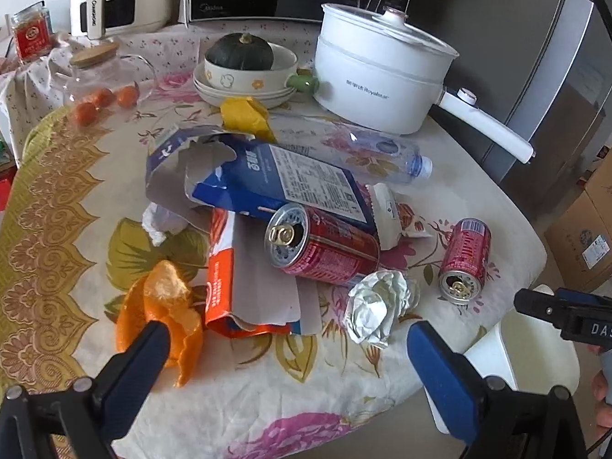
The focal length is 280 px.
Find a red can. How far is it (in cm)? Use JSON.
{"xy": [322, 249], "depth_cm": 18.7}
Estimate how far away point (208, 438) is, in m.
0.163
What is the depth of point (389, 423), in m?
0.440
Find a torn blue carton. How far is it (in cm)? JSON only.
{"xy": [282, 180], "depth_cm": 22.6}
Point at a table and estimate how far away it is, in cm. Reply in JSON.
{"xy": [254, 405], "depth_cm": 18.3}
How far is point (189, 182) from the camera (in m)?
0.183
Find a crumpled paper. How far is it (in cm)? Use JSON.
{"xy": [376, 306], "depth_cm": 19.9}
